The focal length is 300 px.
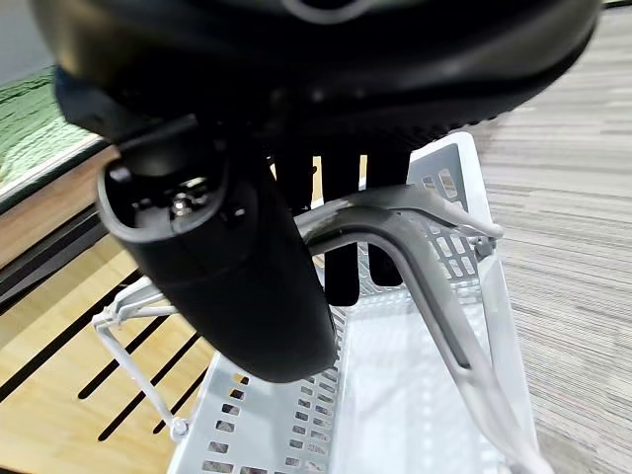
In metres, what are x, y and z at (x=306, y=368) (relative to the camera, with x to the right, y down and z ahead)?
(-0.003, 0.038, 0.092)

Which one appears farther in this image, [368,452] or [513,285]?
[513,285]

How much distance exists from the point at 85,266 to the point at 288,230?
45.0 centimetres

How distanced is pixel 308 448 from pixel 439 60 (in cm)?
38.8

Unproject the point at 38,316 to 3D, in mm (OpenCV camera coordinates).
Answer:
(-347, 88, 371)

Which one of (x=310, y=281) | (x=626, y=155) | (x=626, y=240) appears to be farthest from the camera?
(x=626, y=155)

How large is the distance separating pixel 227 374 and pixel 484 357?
25.7 cm

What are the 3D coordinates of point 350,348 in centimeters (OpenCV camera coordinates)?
(5.0, 14.4, 42.2)

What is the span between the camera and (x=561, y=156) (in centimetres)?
102.5

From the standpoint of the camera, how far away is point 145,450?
1.726ft

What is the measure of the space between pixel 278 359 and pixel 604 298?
0.849 metres

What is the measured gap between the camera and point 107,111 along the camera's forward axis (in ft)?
0.172

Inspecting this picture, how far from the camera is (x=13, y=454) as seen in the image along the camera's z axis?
1.241ft

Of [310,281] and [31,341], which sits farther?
[31,341]

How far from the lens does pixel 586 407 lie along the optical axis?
1.692 feet

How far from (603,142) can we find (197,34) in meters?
1.418

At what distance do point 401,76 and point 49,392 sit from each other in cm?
56.4

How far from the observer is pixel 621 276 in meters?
0.658

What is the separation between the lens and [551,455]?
0.488m

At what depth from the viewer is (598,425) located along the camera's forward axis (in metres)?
0.491

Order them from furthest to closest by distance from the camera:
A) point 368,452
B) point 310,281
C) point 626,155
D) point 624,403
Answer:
point 626,155
point 624,403
point 368,452
point 310,281

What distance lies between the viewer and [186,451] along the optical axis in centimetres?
24.4

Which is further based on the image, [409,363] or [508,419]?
[409,363]
